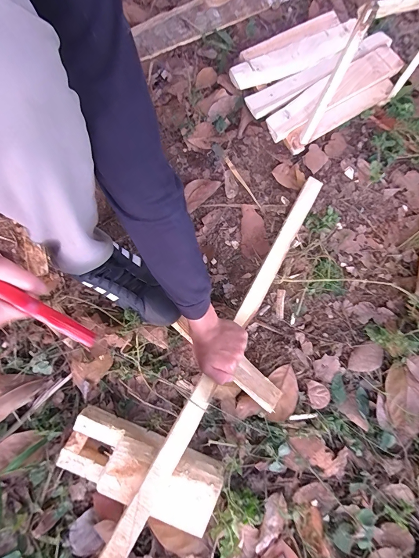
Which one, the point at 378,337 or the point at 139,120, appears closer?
the point at 139,120

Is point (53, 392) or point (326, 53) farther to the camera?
point (326, 53)

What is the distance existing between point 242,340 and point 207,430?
18.7 centimetres

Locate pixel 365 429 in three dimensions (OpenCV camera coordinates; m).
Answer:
(0.281, 0.271, 0.547)

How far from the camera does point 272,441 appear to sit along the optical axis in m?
0.550

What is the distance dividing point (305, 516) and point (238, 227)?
55.4cm

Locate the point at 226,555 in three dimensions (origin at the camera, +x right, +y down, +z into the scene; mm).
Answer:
(29, 460, 506)

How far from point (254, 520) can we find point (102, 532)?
0.852 feet

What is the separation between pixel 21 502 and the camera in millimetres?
512

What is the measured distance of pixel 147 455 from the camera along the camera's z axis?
1.638 ft

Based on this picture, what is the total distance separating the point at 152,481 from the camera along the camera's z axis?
0.459m

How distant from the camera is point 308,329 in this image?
61.6 cm

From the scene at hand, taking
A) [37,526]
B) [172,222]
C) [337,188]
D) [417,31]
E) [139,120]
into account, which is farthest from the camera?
[417,31]

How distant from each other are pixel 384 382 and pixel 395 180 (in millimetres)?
446

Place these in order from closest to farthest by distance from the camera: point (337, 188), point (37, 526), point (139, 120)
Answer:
point (139, 120), point (37, 526), point (337, 188)

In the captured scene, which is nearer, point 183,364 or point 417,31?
point 183,364

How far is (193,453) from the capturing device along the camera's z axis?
21.37 inches

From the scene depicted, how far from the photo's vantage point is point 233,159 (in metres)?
0.688

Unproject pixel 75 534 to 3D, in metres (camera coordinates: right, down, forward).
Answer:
(-0.222, 0.426, 0.506)

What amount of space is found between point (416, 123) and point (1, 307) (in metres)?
0.844

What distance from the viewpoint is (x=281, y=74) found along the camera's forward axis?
696 mm

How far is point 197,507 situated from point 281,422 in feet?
0.647

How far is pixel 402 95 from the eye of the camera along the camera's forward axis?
0.713m
